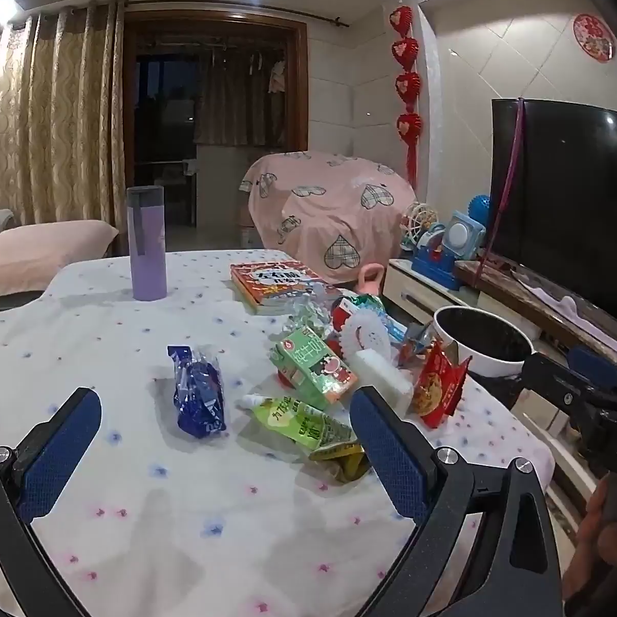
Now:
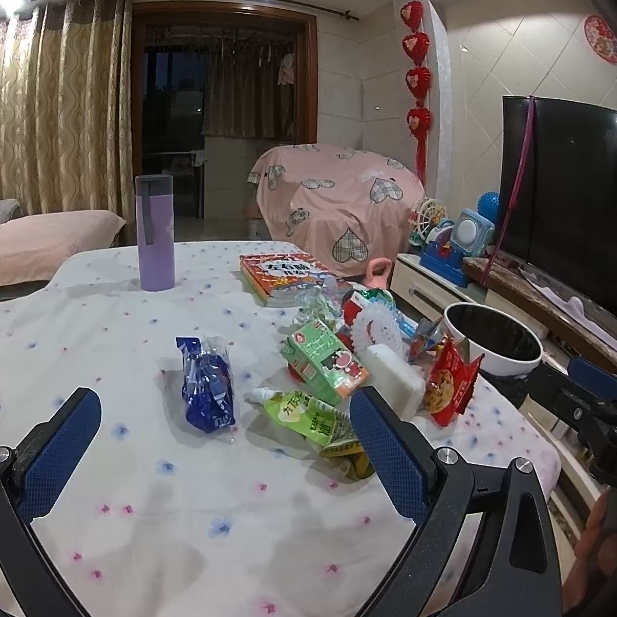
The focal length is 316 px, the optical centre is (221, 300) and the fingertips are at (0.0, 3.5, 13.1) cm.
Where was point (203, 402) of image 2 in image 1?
[194, 408]
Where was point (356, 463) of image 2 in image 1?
[345, 466]
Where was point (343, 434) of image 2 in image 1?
[332, 438]
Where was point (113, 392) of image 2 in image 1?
[108, 399]
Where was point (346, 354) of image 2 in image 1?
[335, 359]
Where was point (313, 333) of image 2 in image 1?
[301, 340]
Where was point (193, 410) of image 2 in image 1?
[185, 416]
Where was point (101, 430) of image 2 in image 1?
[100, 431]
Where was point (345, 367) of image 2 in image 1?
[334, 372]
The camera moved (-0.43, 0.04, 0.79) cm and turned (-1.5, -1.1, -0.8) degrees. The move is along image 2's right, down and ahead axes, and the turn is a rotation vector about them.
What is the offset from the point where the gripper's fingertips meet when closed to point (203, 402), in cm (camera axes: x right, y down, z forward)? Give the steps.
Match in image 1: (194, 408)
Lens distortion: small
With the camera's turn undone = (194, 408) rotated by (1.5, 1.1, 0.8) degrees = (199, 398)
Parallax in x = 199 - 203 = -4 px, too small to triangulate
Depth by eye: about 26.2 cm
Right of the camera: about -1.6 cm
Down from the camera: about 8.8 cm
Offset = (right, down, depth) - fingertips = (-1.6, 8.8, 26.2) - (0.0, 3.5, 13.1) = (-1.6, 5.3, 13.1) cm
Between the fingers? no
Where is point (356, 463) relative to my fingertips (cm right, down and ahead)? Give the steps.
Match in image 1: (345, 466)
Lens distortion: too large to triangulate
Depth by eye: about 21.4 cm
Right of the camera: about 11.0 cm
Down from the camera: about 13.2 cm
Offset = (right, down, depth) - fingertips = (11.0, 13.2, 21.4) - (0.0, 3.5, 13.1) = (11.0, 9.7, 8.3) cm
Between the fingers? no
